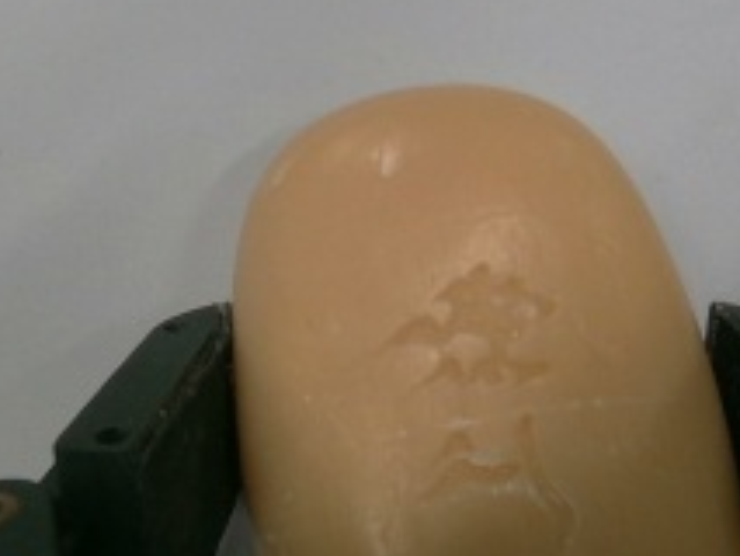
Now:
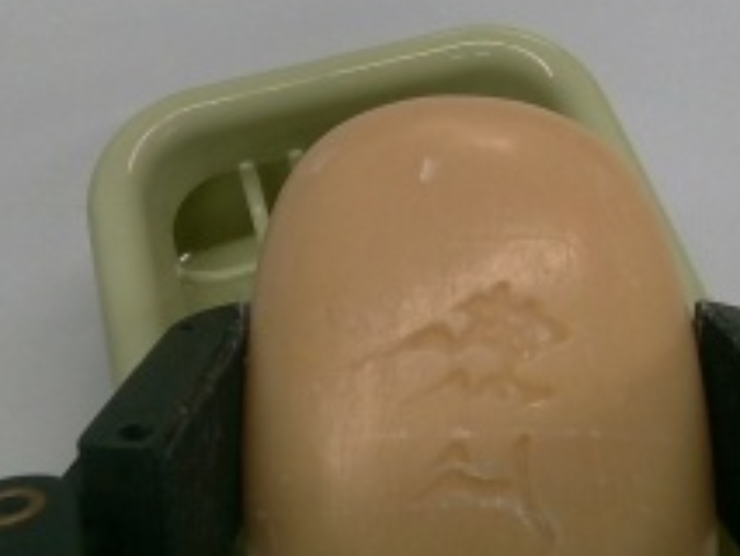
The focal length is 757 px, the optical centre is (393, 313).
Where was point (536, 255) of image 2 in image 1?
moved
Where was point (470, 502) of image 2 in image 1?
moved
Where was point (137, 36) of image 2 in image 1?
out of view
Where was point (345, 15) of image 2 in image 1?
out of view
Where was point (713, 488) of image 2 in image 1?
on the gripper
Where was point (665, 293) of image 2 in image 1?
moved
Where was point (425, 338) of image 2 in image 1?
moved
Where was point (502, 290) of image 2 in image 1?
moved
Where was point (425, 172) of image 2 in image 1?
moved
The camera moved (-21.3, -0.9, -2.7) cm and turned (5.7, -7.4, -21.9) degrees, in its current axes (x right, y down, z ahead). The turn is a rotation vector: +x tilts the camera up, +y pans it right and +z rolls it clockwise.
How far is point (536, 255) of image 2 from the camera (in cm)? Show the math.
In image 1: it moved, so can't triangulate
Depth ≈ 8.3 cm
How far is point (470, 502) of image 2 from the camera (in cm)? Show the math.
In image 1: it moved, so can't triangulate
Depth ≈ 7.5 cm
